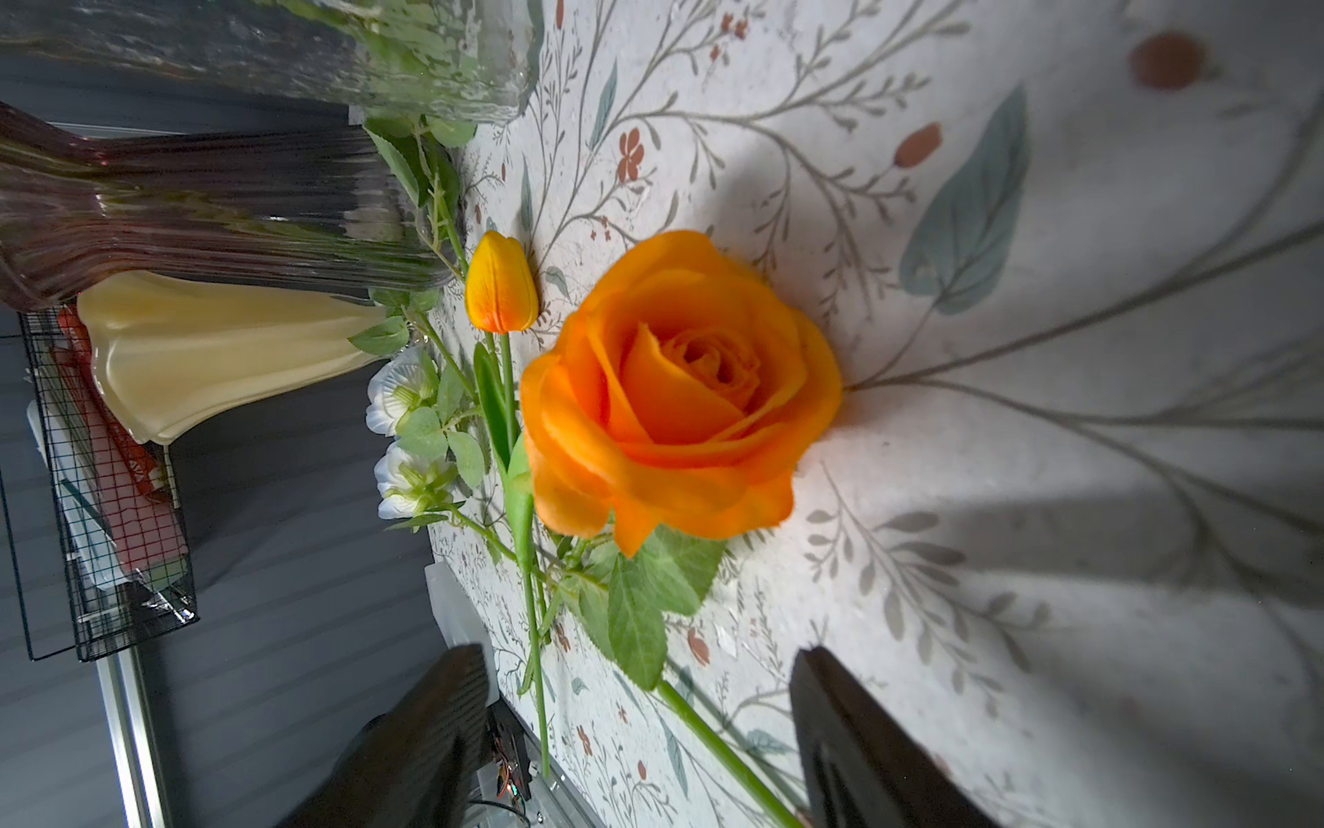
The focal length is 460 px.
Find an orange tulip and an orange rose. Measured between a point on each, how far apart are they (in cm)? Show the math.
Orange tulip: at (498, 288), depth: about 21.8 cm
Orange rose: at (683, 395), depth: about 9.1 cm
Difference in the image plane: about 9.0 cm
Depth difference = 21.8 - 9.1 = 12.7 cm
Distance = sqrt(difference in the image plane^2 + depth difference^2) = sqrt(9.0^2 + 12.7^2) = 15.6 cm
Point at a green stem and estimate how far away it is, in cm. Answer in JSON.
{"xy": [738, 769], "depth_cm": 16.0}
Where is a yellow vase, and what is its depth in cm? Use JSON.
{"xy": [200, 349], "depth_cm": 37.0}
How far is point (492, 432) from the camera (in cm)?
25.3
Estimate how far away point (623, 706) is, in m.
0.242
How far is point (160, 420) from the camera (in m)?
0.368
